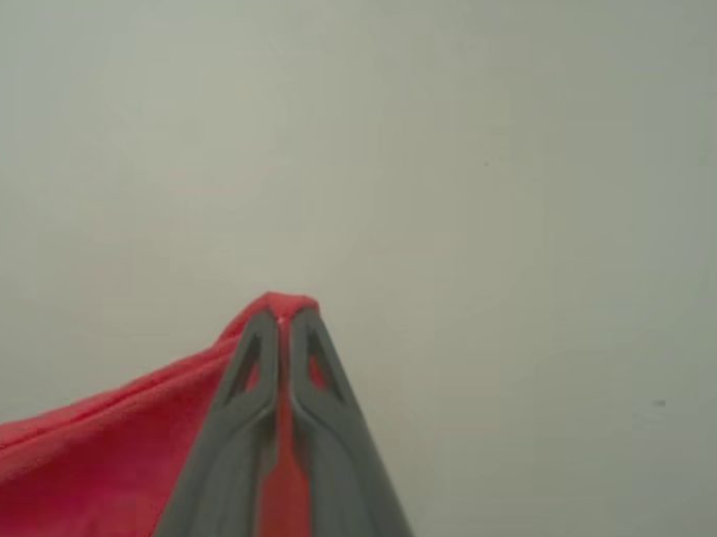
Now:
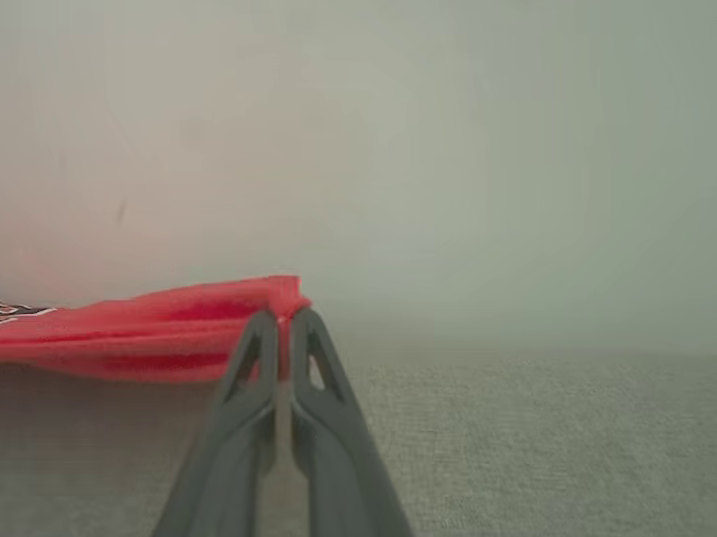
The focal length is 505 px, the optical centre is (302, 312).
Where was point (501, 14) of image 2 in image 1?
[493, 471]
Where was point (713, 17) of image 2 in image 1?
[641, 482]
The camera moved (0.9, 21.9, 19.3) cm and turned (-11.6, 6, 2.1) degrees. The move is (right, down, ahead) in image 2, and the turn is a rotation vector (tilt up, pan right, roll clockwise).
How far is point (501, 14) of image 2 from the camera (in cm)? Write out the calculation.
In image 1: (493, 471)
Lens distortion: small
Without the rotation = (493, 471) rotated by (11.6, -6, -2.1) degrees = (432, 355)
Shift in y = 355 − 14 = 341 px
Pixels from centre = 355 − 312 = 43 px
Depth = (focal length × move down − pixels from centre × move ahead) / shift = (505 × 21.9 − 43 × 19.3) / 341 = (11059.5 − 829.9) / 341 = 10229.6 / 341 = 30.0 cm
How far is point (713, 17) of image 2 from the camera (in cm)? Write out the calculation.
In image 1: (641, 482)
Lens distortion: too large to triangulate
Depth ≈ 28.4 cm
